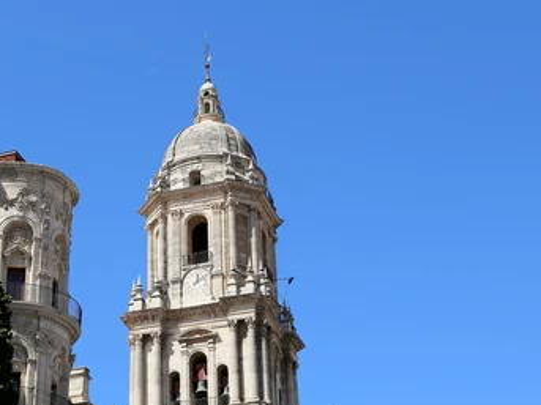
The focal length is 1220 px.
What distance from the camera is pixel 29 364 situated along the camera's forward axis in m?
38.2

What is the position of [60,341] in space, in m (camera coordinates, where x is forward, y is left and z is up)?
(39.61, 6.88, -4.55)

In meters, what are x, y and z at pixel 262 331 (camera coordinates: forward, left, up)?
(52.81, 0.34, -5.62)

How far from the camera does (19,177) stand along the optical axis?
40605 millimetres

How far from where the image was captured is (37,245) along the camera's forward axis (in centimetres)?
3985

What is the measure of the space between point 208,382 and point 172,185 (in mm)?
10528

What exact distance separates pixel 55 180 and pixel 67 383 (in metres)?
6.93

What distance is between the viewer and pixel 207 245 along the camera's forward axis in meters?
56.7

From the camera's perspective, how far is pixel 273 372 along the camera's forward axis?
5341cm

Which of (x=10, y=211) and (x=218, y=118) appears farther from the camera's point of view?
(x=218, y=118)

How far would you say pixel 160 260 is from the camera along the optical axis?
56287mm

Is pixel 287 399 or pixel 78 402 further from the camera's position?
pixel 287 399

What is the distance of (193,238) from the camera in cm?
5780

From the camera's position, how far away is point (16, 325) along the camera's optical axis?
38.5 m

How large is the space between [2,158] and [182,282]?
1522 cm

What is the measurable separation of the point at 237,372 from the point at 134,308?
5.95m

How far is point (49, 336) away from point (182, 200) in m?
19.0

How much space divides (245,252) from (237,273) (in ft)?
7.03

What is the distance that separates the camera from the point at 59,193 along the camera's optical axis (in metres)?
41.4

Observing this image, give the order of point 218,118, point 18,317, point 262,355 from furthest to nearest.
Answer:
1. point 218,118
2. point 262,355
3. point 18,317

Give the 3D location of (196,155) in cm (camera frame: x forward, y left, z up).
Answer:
(5883, 358, 229)

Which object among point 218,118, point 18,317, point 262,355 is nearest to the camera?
point 18,317

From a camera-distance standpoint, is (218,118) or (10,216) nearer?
(10,216)
